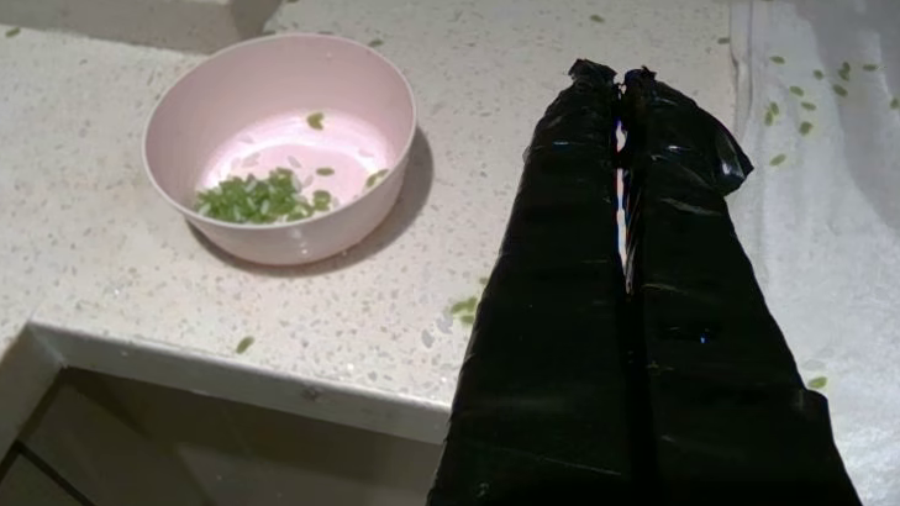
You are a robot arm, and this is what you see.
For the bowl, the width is 12 cm.
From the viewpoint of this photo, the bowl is 41 cm away.
